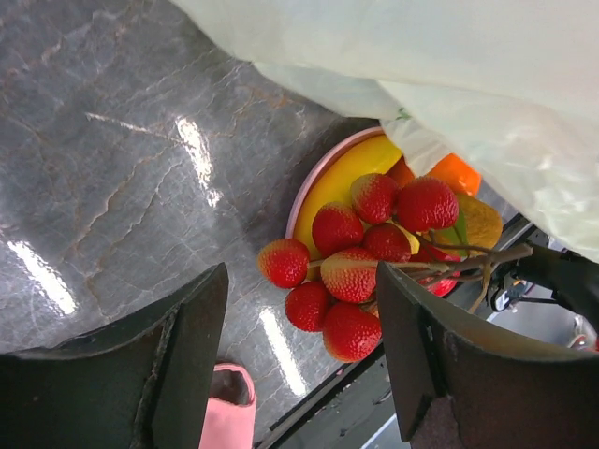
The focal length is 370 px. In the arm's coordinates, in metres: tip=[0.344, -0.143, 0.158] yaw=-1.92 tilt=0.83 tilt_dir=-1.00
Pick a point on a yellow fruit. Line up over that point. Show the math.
Yellow fruit: pixel (375, 154)
Spot straight below the gripper: (191, 209)
Gap right in the image ≈ 0.150 m
Gap up in the image ≈ 0.034 m
Image right, in the arm's axes = (cos(yaw), sin(yaw)) = (cos(-1.92), sin(-1.92)) = (-0.342, -0.940)
Image up, in the arm's axes = (-sin(yaw), cos(yaw)) = (0.940, -0.342)
Move = gap right × image right + gap up × image up = 0.150 × (-0.342, -0.940) + 0.034 × (0.940, -0.342) = (-0.019, -0.153) m
Goal = tip + move = (0.344, -0.143) + (-0.019, -0.153) = (0.325, -0.296) m
Length of the move = √((-0.019)² + (-0.153)²) = 0.154 m
Already lined up (within 0.02 m)? 0.154 ≥ 0.02, so no
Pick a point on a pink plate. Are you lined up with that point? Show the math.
Pink plate: pixel (358, 137)
Spot straight below the gripper: (191, 209)
Gap right in the image ≈ 0.138 m
Gap up in the image ≈ 0.049 m
Image right, in the arm's axes = (cos(yaw), sin(yaw)) = (cos(-1.92), sin(-1.92)) = (-0.342, -0.940)
Image up, in the arm's axes = (-sin(yaw), cos(yaw)) = (0.940, -0.342)
Move = gap right × image right + gap up × image up = 0.138 × (-0.342, -0.940) + 0.049 × (0.940, -0.342) = (-0.001, -0.146) m
Goal = tip + move = (0.344, -0.143) + (-0.001, -0.146) = (0.343, -0.289) m
Length of the move = √((-0.001)² + (-0.146)²) = 0.146 m
Lined up (within 0.02 m)? 0.146 ≥ 0.02, so no
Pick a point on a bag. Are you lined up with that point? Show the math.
Bag: pixel (489, 83)
Spot straight below the gripper: (191, 209)
Gap right in the image ≈ 0.043 m
Gap up in the image ≈ 0.070 m
Image right, in the arm's axes = (cos(yaw), sin(yaw)) = (cos(-1.92), sin(-1.92)) = (-0.342, -0.940)
Image up, in the arm's axes = (-sin(yaw), cos(yaw)) = (0.940, -0.342)
Move = gap right × image right + gap up × image up = 0.043 × (-0.342, -0.940) + 0.070 × (0.940, -0.342) = (0.051, -0.064) m
Goal = tip + move = (0.344, -0.143) + (0.051, -0.064) = (0.395, -0.207) m
Length of the move = √(0.051² + (-0.064)²) = 0.082 m
Lined up (within 0.02 m)? 0.082 ≥ 0.02, so no
